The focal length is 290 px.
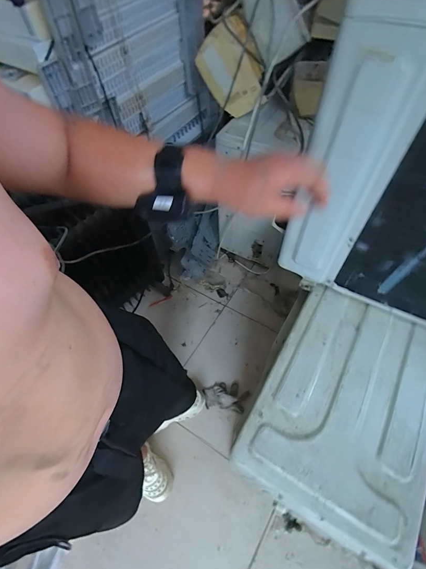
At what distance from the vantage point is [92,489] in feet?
1.320

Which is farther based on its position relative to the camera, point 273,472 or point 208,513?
point 208,513

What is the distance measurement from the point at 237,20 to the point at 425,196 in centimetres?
94.5

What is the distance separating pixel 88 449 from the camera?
0.327m

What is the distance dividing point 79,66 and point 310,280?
33.55 inches

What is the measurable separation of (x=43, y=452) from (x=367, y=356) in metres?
0.635

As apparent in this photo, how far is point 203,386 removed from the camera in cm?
126.6

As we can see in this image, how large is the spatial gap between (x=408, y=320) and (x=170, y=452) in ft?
3.172

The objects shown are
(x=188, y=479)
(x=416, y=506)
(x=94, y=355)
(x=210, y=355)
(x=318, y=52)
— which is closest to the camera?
(x=94, y=355)

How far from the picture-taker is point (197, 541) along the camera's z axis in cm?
98.4

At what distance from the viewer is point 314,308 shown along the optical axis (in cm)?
73.1

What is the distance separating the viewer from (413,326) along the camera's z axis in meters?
0.673

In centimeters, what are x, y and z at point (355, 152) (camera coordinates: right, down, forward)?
(24.0, -22.2, 49.7)

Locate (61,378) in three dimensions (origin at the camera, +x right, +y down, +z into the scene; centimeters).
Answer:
(-13.6, 8.4, 25.7)

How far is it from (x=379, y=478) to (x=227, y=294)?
106.8cm

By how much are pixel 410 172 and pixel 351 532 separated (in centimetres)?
60.6

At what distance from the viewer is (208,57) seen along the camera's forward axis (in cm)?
109.2

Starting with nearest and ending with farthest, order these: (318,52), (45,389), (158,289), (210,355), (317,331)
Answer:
1. (45,389)
2. (317,331)
3. (318,52)
4. (210,355)
5. (158,289)

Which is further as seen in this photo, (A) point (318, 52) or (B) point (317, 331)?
(A) point (318, 52)

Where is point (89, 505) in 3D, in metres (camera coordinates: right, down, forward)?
(-0.185, 0.329, 0.426)

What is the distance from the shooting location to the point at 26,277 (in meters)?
0.206

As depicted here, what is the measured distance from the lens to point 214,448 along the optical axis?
3.723 feet

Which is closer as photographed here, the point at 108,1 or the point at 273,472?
the point at 273,472
